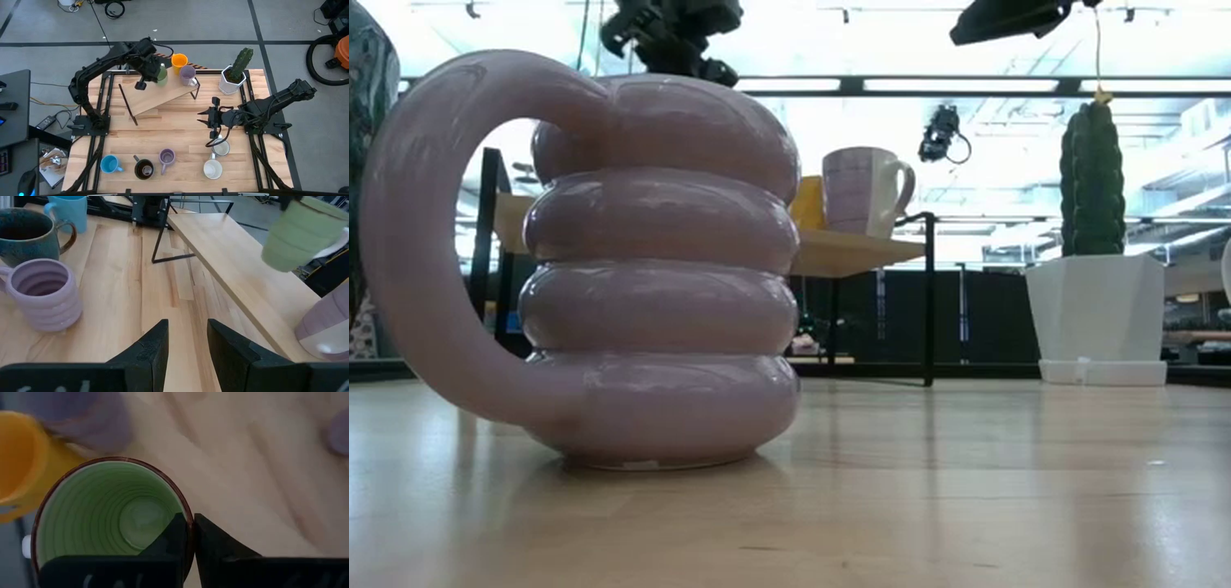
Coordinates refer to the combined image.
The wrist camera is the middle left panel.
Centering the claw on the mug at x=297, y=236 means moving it 17.6 centimeters right and 4.6 centimeters up.
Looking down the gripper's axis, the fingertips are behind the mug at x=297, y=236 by 18.2 centimeters.
